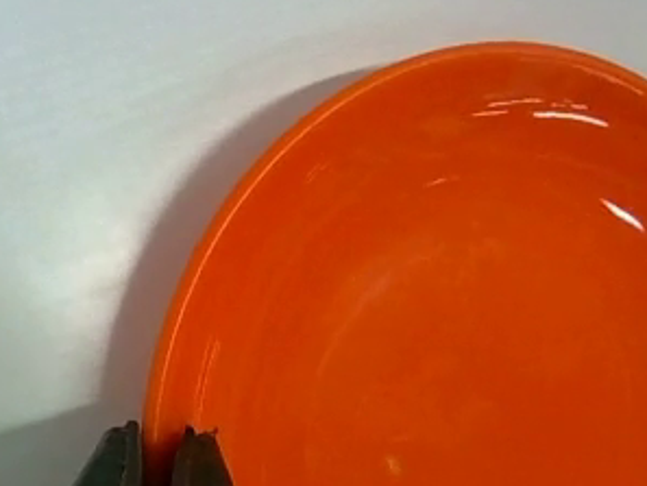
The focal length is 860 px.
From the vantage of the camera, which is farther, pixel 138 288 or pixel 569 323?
pixel 569 323

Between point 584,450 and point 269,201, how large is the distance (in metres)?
0.084

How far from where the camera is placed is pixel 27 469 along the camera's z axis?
0.466 feet

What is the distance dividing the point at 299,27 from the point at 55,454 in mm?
91

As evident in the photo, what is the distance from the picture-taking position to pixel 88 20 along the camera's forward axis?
0.150 m

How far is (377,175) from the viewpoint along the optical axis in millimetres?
158

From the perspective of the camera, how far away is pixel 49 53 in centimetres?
14.6

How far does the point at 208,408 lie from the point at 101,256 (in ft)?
0.108

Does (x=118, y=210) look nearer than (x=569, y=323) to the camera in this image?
Yes

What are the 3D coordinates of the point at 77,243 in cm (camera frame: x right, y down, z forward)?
(-4.3, 0.0, 14.7)

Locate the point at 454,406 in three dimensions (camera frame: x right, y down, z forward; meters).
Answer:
(0.025, 0.032, 0.166)

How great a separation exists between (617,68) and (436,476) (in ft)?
0.270

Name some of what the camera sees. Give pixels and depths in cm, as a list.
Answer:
- plate [504,325]: 17.0 cm

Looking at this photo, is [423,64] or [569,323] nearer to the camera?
[423,64]

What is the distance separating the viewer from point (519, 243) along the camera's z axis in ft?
0.560

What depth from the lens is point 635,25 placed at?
0.199 meters

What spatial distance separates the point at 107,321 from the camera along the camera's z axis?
149mm

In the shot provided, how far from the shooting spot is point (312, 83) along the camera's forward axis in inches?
6.57
